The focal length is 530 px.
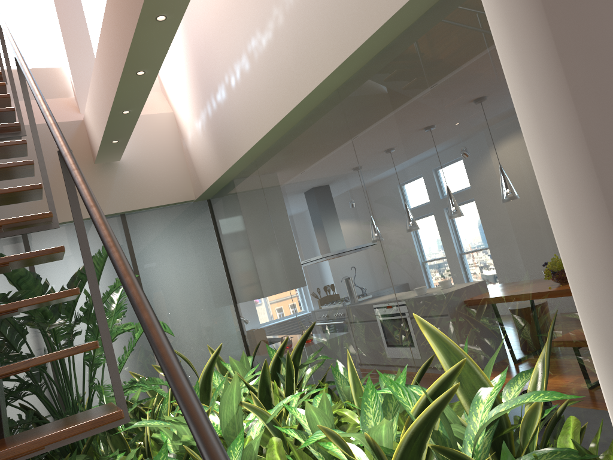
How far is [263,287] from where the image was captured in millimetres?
4146

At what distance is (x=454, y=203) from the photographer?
7.23 feet

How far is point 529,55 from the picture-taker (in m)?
0.70

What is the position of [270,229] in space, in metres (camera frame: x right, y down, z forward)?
(-0.26, 0.00, 3.81)

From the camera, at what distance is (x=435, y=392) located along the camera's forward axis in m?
1.51

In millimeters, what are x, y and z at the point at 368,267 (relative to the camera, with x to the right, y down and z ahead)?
(331, 200, 2835)

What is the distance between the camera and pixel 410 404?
1579 millimetres

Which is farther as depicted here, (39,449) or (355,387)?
(355,387)

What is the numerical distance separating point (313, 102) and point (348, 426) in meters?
1.66

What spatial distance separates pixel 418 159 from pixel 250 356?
231 cm

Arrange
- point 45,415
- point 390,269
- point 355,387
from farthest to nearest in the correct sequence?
point 45,415
point 390,269
point 355,387

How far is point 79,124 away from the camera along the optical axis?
4392 millimetres

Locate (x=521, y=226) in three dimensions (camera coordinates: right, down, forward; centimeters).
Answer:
(78, -1, 193)

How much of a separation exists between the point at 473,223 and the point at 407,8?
88 centimetres

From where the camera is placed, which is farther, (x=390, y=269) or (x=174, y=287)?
(x=174, y=287)

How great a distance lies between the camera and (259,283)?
13.8 ft

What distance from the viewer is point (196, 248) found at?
4.72 metres

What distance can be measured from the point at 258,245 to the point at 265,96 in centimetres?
128

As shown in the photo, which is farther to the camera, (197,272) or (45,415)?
(197,272)

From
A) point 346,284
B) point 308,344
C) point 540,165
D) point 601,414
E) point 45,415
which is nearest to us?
point 540,165

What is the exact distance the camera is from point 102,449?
292 cm

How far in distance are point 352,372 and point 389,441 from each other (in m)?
0.72

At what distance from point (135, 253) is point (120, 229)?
0.23 meters
